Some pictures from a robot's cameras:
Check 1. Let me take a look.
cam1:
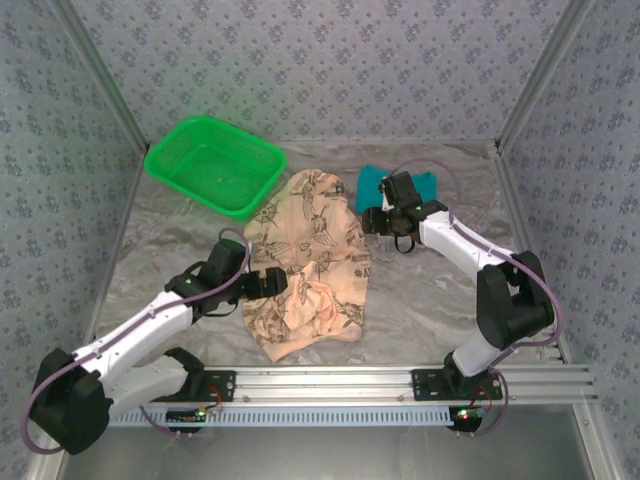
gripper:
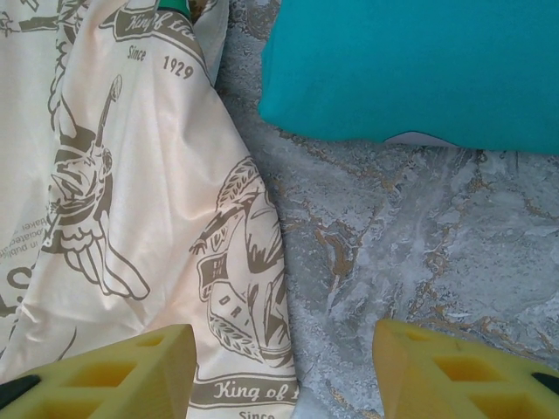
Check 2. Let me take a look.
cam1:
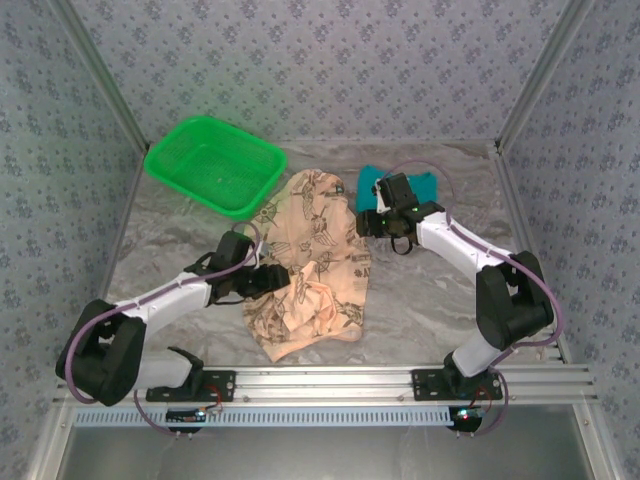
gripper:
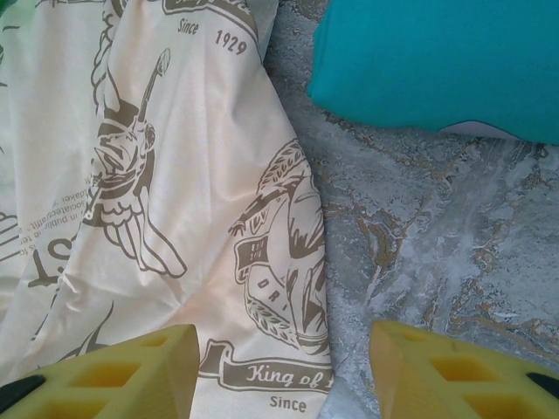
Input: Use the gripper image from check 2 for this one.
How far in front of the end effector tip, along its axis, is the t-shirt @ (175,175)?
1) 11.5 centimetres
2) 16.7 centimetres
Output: 1
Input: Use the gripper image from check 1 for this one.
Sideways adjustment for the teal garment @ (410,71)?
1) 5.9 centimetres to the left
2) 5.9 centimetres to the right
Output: 2
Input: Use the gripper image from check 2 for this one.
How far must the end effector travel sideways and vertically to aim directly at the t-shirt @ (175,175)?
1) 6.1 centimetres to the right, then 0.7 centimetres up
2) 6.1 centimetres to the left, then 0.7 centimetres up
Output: 2
